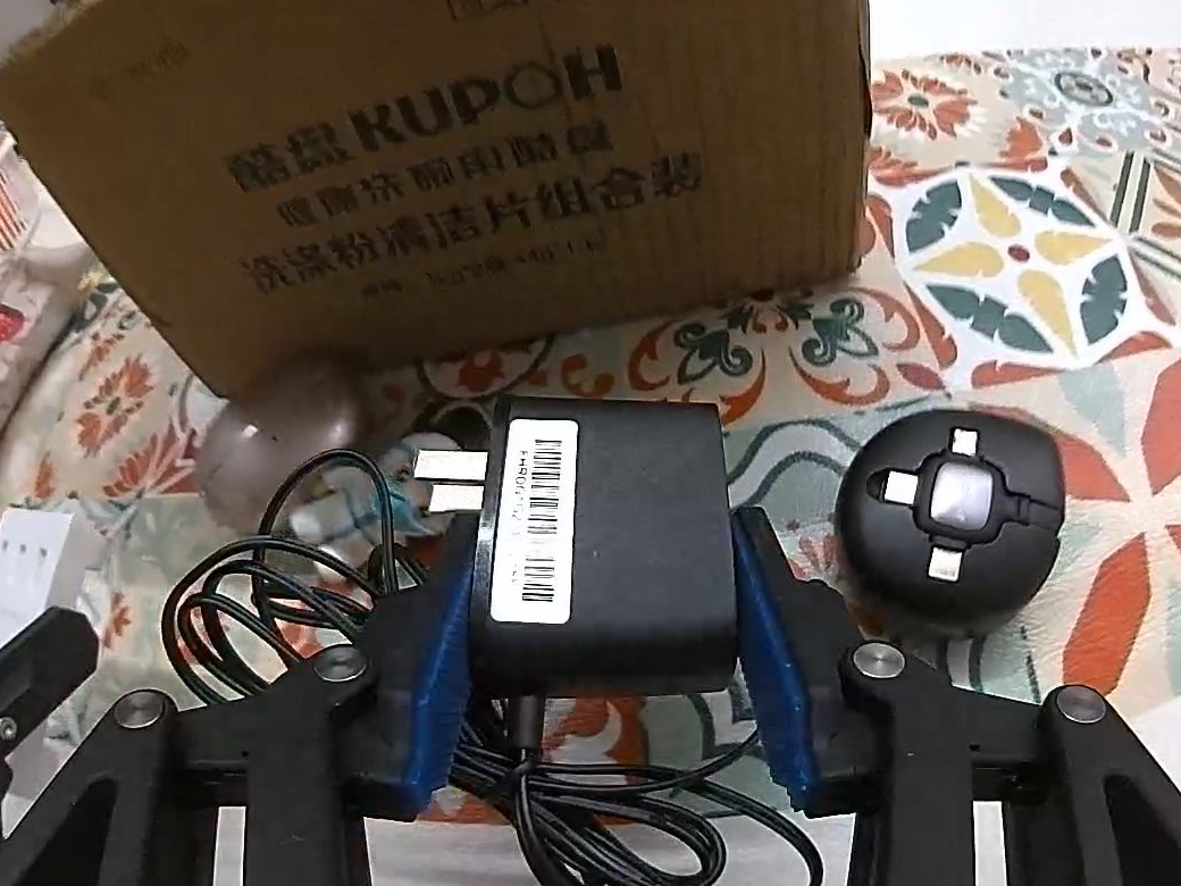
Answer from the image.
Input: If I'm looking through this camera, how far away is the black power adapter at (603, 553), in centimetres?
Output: The camera is 10.5 cm from the black power adapter at (603, 553).
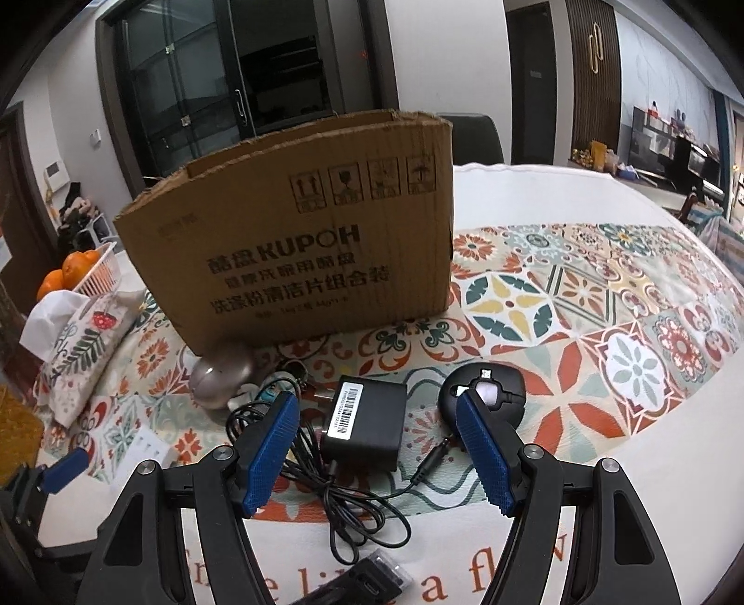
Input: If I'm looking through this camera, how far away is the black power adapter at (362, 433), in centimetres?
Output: The camera is 14.0 cm from the black power adapter at (362, 433).
